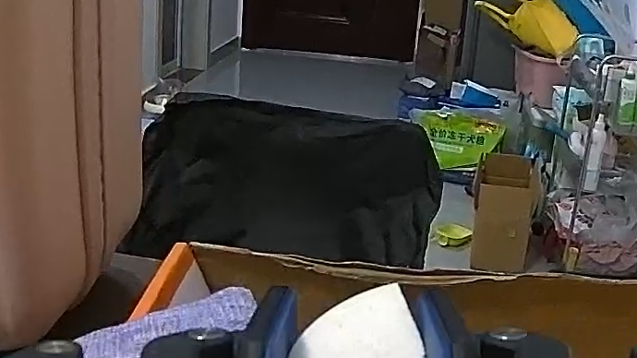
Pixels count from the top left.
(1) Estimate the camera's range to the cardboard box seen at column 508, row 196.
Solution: The depth is 196.1cm.
